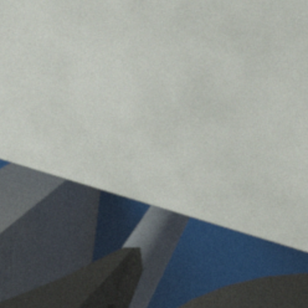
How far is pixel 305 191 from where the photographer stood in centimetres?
23.2

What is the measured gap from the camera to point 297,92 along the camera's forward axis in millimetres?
210

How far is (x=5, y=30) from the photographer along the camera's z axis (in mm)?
260

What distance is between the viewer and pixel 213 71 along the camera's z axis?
223 mm

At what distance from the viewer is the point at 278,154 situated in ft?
0.750

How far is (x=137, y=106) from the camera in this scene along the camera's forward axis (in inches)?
9.82

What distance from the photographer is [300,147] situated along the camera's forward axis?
0.222 meters
